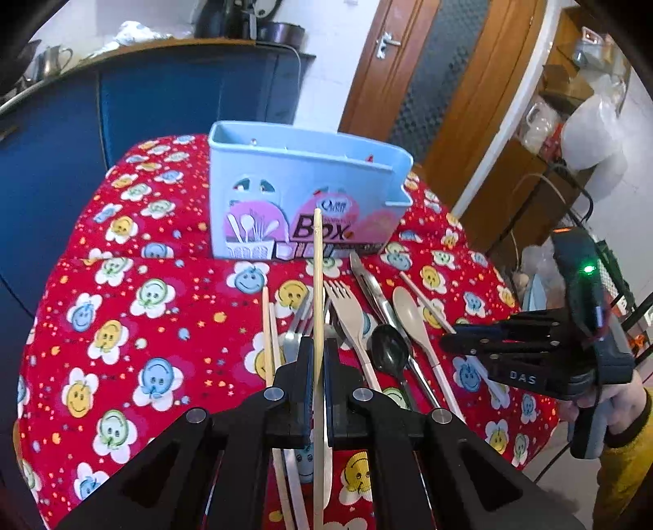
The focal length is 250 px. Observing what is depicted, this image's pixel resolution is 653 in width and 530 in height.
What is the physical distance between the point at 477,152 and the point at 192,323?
1.594 meters

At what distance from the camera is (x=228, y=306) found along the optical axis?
0.614 ft

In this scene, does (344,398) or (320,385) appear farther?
(320,385)

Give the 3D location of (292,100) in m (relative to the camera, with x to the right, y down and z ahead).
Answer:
(-0.162, -1.029, 1.175)

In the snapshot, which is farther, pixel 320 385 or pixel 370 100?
pixel 370 100

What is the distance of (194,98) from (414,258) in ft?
2.572

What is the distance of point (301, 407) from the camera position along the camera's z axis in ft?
0.246

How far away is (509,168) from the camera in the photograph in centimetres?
91.1

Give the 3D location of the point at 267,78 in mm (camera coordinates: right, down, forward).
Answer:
(-238, -887, 835)

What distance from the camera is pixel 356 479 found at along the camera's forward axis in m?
0.125

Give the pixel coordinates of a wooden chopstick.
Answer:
(318,285)

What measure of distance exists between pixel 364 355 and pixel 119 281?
21.8 centimetres

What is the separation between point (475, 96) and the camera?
0.904 meters

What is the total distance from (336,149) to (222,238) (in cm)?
13.8

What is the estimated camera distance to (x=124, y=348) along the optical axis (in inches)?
5.53

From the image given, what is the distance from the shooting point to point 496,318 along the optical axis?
0.253 meters

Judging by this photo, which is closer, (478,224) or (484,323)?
(484,323)

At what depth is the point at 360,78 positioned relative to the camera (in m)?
1.055
